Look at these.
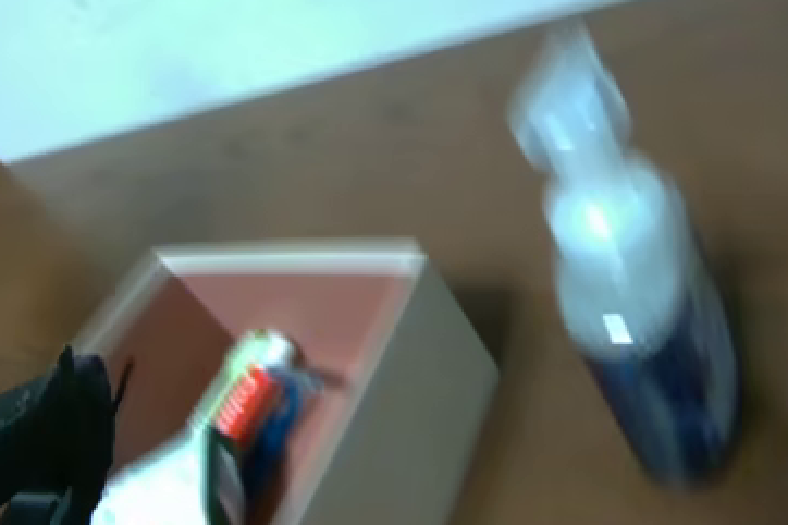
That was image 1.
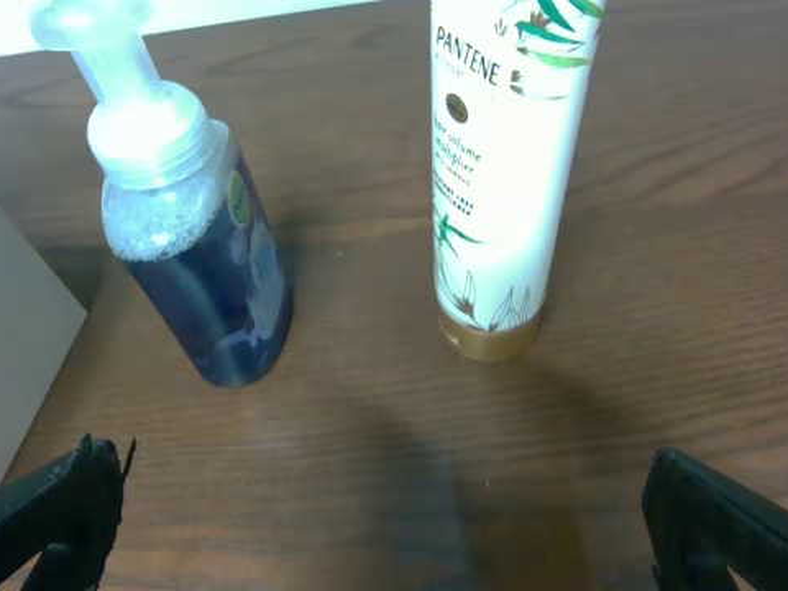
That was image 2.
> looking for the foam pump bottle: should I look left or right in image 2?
left
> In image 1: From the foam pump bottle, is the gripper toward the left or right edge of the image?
left
